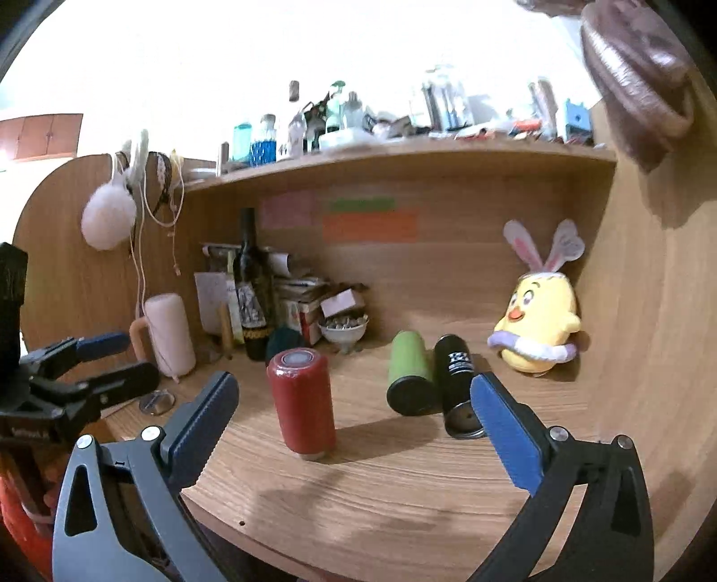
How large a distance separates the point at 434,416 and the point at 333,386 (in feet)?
0.573

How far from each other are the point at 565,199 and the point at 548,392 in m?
0.370

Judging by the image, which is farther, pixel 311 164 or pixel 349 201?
pixel 349 201

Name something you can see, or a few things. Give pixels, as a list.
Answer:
- orange-red sleeve (18,528)

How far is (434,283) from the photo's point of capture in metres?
0.562

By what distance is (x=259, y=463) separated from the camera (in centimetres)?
26.9

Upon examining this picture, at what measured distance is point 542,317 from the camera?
0.361m

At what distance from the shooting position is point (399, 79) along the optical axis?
469mm

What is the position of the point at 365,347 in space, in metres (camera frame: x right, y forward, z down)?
(0.026, 0.579, 0.106)

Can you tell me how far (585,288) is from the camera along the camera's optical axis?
1.147 feet

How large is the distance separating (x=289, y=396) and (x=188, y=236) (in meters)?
0.483

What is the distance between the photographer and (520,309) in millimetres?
405

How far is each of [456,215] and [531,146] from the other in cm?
26.0

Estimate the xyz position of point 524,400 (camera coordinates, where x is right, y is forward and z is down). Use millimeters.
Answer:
(262, 342, 159)

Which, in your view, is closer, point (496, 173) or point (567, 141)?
point (567, 141)

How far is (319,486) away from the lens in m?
0.241

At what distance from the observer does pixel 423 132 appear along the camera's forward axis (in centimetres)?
31.1
